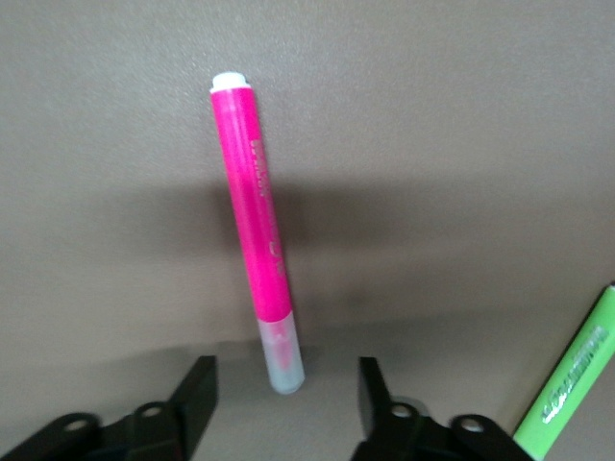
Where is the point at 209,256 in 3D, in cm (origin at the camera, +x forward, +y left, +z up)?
(15.7, 4.2, -0.9)

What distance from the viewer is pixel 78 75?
0.442ft

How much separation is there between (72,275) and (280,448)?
0.414 ft

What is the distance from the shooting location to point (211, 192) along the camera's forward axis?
15.1 centimetres

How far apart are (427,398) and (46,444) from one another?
159mm

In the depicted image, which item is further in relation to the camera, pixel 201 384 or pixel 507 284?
pixel 507 284

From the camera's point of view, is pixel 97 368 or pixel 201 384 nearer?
pixel 201 384

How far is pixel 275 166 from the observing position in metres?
0.151

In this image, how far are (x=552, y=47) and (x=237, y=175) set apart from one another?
5.43 inches

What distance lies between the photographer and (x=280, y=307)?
15.6 cm

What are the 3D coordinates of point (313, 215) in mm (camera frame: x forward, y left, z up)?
(158, -1, 8)

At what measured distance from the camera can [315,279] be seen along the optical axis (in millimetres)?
165

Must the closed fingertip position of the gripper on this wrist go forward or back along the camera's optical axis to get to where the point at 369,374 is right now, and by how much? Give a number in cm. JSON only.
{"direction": "back", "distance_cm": 2.4}

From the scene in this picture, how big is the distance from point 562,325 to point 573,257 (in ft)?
0.116

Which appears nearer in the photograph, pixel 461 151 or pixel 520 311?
pixel 461 151

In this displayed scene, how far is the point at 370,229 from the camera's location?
0.162 m

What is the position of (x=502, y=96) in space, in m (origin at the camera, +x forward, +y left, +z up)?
(0.154, -0.080, 0.058)

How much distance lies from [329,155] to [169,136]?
6.3 centimetres

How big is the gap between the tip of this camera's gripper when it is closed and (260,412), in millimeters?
30

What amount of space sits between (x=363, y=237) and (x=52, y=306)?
134 mm

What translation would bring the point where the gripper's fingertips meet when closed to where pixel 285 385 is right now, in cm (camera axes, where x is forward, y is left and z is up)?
(0.7, 0.1, -0.8)

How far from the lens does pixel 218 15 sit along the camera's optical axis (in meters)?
0.135

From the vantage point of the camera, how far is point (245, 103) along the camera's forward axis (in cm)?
13.5

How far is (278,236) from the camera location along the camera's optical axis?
154 millimetres

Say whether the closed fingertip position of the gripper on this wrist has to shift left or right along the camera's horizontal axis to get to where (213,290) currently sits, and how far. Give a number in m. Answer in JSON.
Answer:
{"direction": "left", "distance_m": 0.031}
